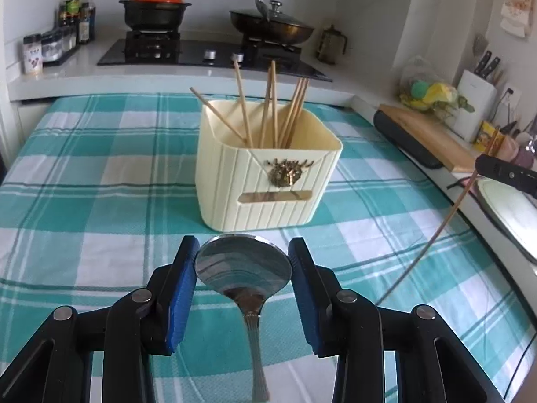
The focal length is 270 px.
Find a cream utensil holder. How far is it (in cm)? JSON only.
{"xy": [238, 194], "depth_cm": 30.4}
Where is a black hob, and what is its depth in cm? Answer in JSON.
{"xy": [140, 47], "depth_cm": 75.6}
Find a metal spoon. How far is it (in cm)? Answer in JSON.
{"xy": [245, 268], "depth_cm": 10.7}
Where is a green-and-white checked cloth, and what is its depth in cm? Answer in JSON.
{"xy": [96, 204], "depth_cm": 33.2}
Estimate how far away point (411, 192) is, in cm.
49.7
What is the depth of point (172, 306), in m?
0.074
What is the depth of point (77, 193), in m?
0.339
